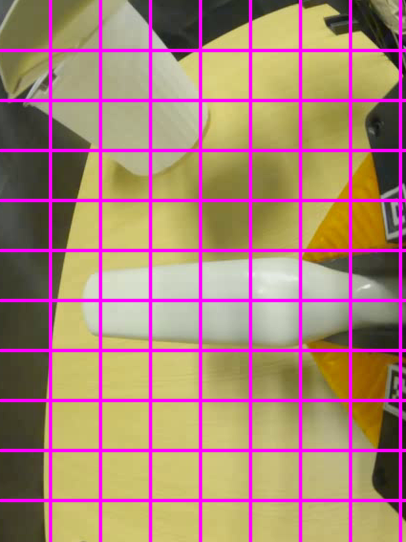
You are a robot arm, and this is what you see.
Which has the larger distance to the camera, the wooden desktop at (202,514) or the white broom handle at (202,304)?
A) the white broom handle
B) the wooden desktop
B
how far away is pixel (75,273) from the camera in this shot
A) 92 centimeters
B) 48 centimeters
B
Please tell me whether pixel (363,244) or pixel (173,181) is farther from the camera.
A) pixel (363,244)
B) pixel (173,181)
B
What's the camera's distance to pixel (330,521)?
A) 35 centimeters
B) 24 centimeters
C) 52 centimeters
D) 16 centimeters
D
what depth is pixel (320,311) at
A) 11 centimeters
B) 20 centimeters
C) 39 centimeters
A
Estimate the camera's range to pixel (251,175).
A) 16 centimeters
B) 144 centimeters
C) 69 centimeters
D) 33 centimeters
D
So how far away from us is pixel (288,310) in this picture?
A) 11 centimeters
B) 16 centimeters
A
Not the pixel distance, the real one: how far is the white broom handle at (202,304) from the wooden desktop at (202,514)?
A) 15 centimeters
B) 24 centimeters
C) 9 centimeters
B
